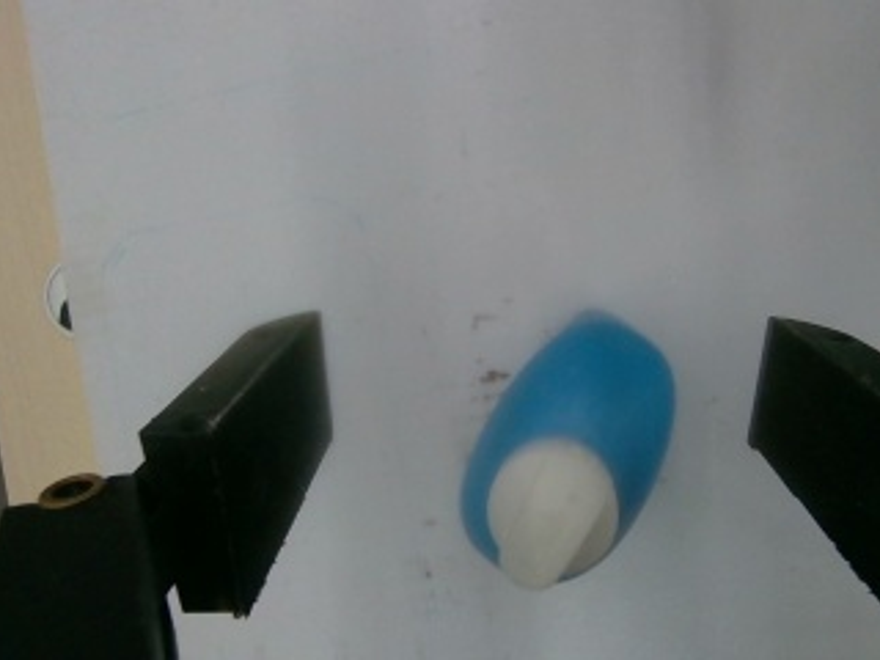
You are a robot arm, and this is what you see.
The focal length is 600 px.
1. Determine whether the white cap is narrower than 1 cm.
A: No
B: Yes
A: No
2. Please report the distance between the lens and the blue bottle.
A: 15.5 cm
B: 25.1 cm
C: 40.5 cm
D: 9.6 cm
A: 15.5 cm
